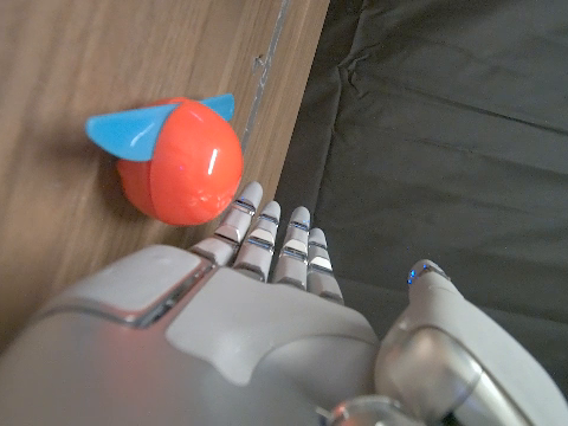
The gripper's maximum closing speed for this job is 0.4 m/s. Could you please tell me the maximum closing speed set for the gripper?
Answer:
The gripper's maximum closing speed is set to 0.4 m/s.
I need to know which is nearer the camera, point (405,211) or point (64,157).
Answer:
point (64,157)
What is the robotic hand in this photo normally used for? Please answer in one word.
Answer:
Grasping
What's the depth to the ball at (180,160), in inches? Roughly is fine.
Answer:
4 inches
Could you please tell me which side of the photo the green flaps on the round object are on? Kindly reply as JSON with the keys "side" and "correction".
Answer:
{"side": "left", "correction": "The flaps are blue, not green."}
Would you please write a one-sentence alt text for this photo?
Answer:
A pale robotic hand reaches out beside a shiny, round, two-coloured object on a wood-grain surface.
Out of point (56,241) and point (346,91), which one is the farther away?
Answer:
point (346,91)
